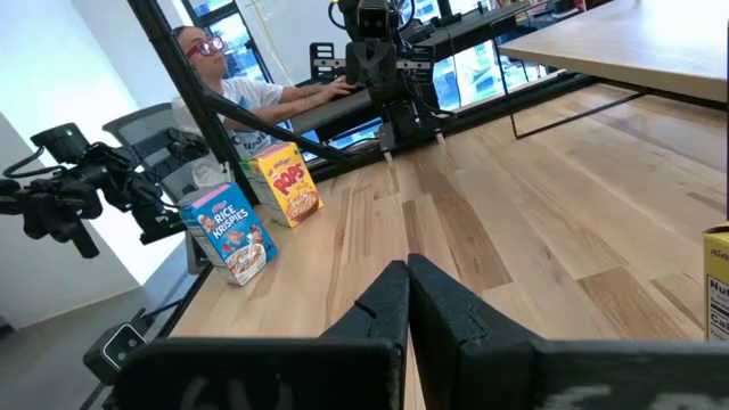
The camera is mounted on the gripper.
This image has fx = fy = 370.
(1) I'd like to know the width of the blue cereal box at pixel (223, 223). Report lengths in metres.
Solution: About 0.079 m, judging by the image.
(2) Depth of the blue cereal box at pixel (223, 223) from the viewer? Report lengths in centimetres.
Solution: It's about 48.1 cm away.
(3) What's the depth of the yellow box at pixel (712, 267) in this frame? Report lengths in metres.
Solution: 0.150 m.
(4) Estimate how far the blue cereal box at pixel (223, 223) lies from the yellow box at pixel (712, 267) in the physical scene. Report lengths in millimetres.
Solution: 470 mm or so.
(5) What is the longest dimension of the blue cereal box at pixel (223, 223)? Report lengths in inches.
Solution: Best guess, 5.0 in.
